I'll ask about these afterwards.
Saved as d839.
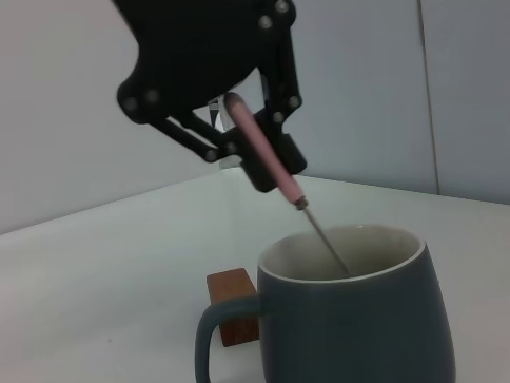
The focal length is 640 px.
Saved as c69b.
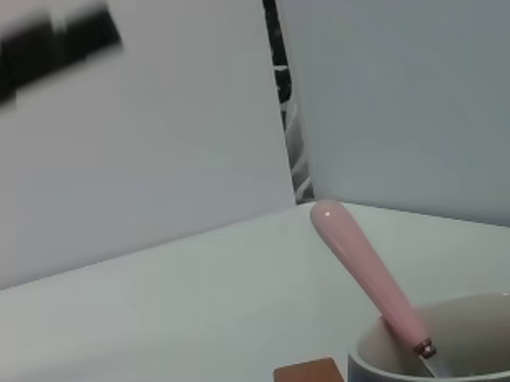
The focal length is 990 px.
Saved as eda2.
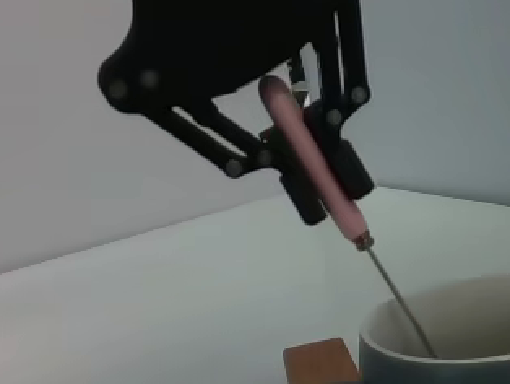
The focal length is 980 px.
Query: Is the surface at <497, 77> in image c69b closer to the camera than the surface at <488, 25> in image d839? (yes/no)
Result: no
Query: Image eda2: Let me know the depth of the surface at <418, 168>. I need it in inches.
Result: 34.8 in
